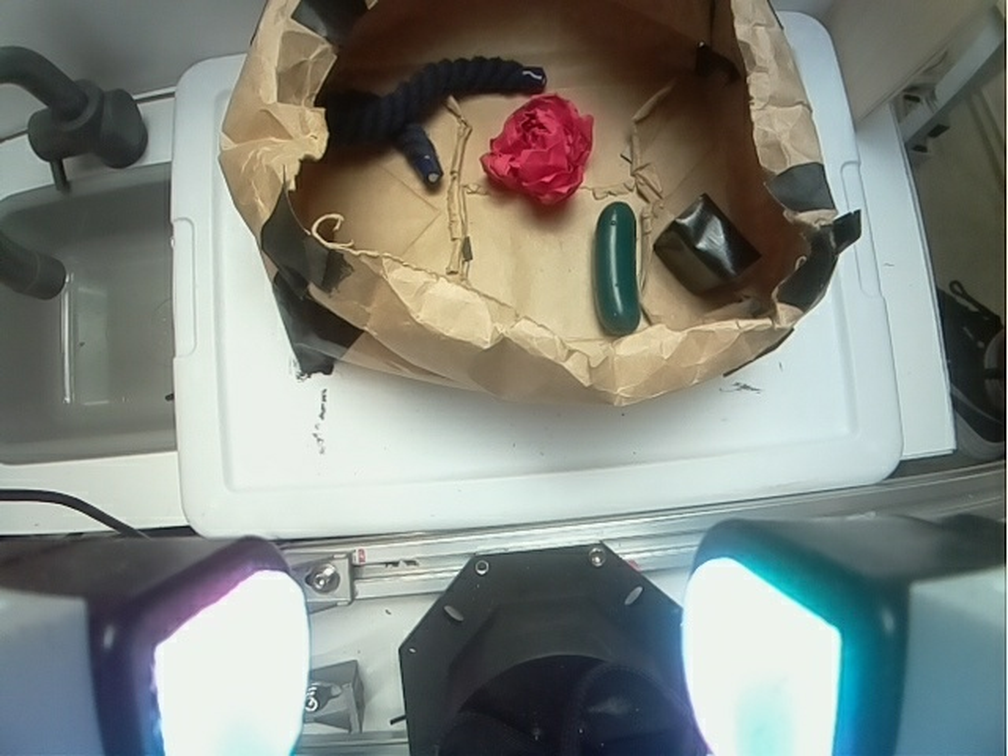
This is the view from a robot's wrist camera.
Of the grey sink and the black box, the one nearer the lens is the black box.
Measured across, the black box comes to 0.04 meters.
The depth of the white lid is 0.29 meters.
